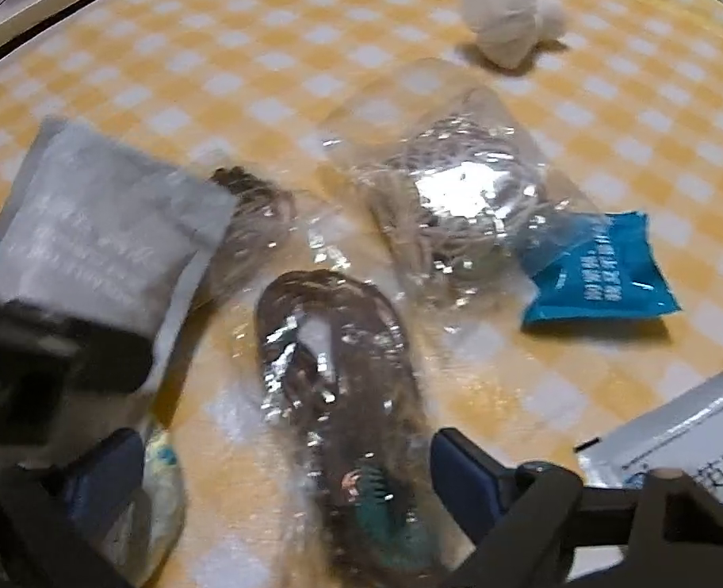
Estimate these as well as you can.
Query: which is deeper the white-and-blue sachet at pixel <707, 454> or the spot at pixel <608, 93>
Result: The spot at pixel <608, 93>
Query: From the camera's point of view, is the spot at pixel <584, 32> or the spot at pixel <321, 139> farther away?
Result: The spot at pixel <584, 32>
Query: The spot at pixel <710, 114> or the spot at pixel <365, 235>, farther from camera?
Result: The spot at pixel <710, 114>
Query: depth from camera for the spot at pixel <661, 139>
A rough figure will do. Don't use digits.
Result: Twelve inches
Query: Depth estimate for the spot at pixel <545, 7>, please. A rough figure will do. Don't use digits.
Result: Thirteen inches
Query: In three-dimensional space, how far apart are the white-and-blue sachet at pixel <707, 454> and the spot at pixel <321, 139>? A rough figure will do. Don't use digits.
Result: Nine inches
